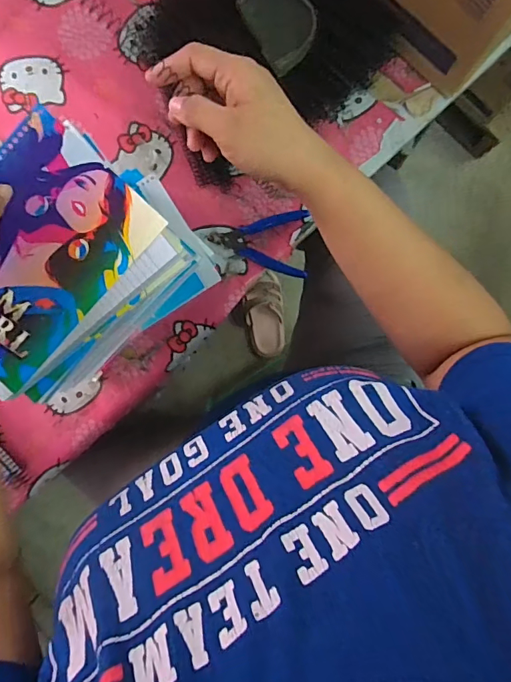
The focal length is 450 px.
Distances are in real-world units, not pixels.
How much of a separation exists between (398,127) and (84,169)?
38.7 cm

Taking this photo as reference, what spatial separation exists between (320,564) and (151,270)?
0.853 ft

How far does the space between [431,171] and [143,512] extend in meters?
1.26

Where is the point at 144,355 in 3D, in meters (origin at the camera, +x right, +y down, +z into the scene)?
(-0.142, 0.018, 0.568)

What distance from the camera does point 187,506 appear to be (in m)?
0.29

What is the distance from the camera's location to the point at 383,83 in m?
0.55

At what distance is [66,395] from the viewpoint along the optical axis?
1.898 ft

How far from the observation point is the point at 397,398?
290 mm

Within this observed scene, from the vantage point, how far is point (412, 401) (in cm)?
28.8

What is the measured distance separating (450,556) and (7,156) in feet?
1.40

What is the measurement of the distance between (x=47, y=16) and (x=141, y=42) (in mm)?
128

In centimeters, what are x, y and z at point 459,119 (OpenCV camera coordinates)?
(52.9, -57.4, 115.8)

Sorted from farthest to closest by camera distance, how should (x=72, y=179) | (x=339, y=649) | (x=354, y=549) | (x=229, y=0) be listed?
(x=229, y=0)
(x=72, y=179)
(x=354, y=549)
(x=339, y=649)

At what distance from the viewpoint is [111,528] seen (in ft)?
0.97

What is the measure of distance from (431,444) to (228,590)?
13.8 cm

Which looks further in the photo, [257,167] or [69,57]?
[69,57]

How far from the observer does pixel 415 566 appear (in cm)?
20.8

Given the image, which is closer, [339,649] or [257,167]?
[339,649]

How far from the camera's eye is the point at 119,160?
1.857ft

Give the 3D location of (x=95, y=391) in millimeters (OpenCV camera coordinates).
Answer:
(-207, 65, 577)

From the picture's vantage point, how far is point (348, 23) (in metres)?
0.55

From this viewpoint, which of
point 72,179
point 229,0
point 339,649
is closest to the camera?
point 339,649

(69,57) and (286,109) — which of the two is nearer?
(286,109)
